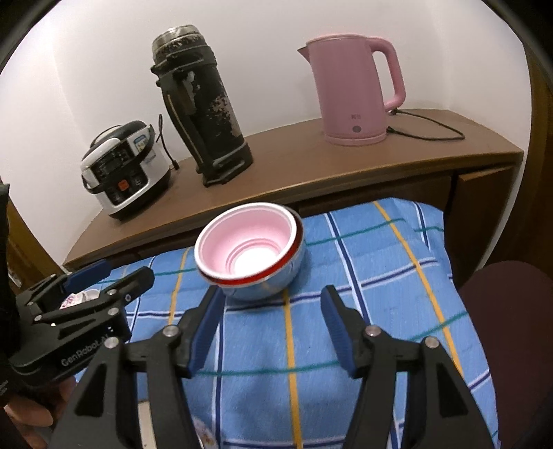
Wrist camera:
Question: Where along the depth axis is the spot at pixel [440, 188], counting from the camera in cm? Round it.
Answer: 31

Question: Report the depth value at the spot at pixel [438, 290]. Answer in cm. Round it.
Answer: 17

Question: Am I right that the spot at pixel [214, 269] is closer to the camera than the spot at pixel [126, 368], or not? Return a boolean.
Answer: False

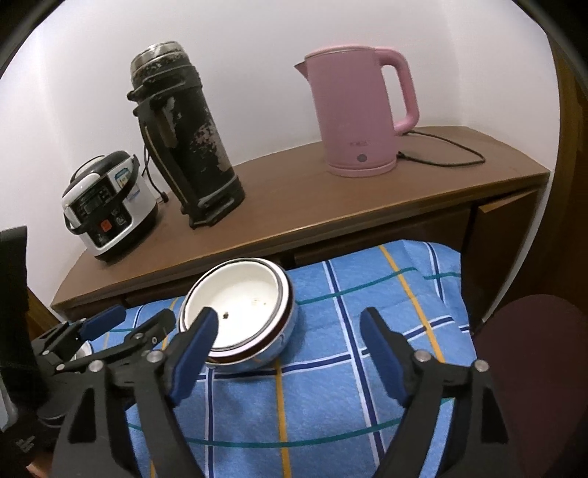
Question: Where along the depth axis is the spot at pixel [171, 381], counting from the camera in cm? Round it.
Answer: 7

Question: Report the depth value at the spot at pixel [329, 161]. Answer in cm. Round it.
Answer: 39

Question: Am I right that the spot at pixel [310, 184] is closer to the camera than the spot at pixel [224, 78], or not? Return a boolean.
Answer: True

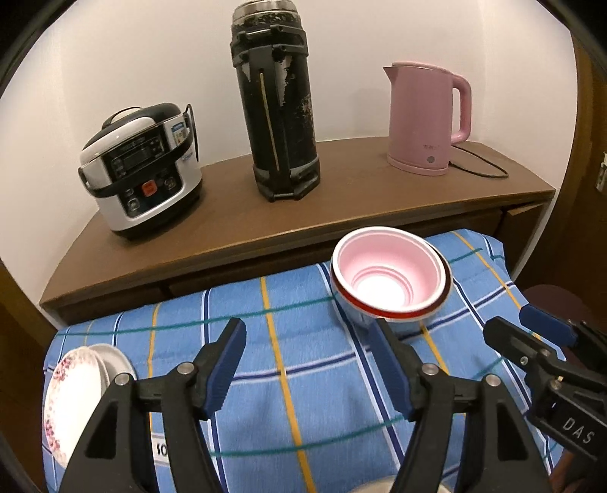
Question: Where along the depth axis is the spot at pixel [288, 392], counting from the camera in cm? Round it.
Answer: 19

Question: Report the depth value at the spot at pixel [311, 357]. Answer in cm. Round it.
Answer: 22

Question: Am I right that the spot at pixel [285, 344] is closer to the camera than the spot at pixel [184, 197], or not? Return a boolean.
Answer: True

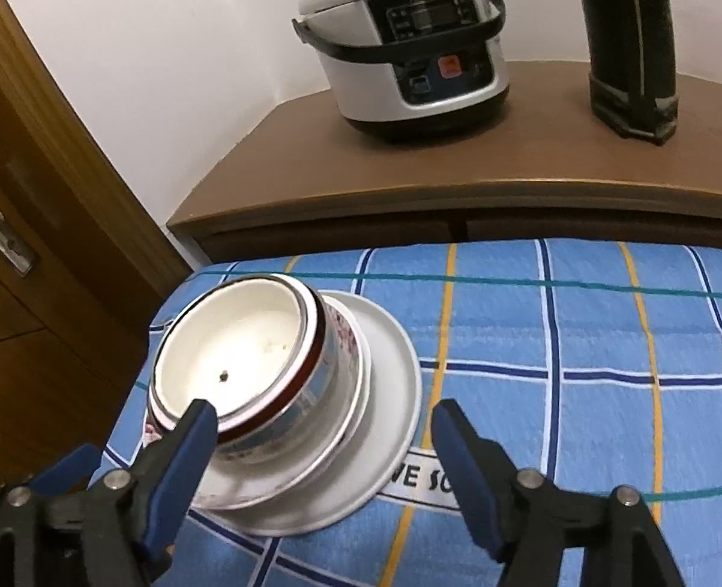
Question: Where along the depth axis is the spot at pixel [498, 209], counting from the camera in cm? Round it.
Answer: 32

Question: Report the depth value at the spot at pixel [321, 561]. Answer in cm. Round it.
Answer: 18

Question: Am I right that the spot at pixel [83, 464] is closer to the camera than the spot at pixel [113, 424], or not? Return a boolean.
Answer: True

